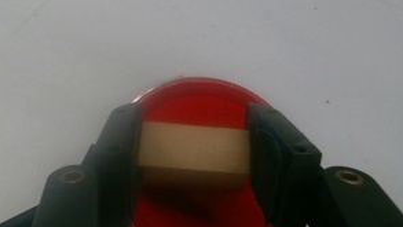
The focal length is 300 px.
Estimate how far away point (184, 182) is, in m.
0.091
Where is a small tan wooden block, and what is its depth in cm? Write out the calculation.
Position in the image: (193, 149)
Edge pixels: (192, 184), (196, 125)
Span in the image = sqrt((196 - 192)**2 + (184 - 125)**2) = 59 px
Actual span ~ 1.7 cm
Depth = focal length * actual span / span in the image = 300 * 1.7 / 59 = 8.6 cm
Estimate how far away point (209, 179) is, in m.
0.087
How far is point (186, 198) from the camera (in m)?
0.100
